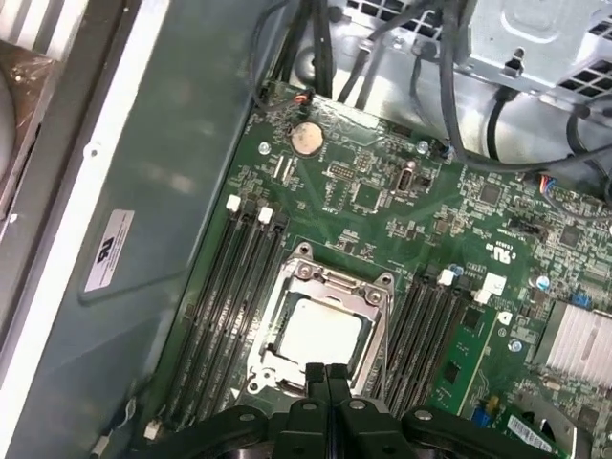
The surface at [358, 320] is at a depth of 23.4 centimeters.
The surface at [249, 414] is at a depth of 10.9 centimeters.
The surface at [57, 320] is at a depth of 9.8 centimeters.
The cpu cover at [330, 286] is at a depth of 23.6 centimeters.
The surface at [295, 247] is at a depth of 24.3 centimeters.
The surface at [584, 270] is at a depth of 24.2 centimeters.
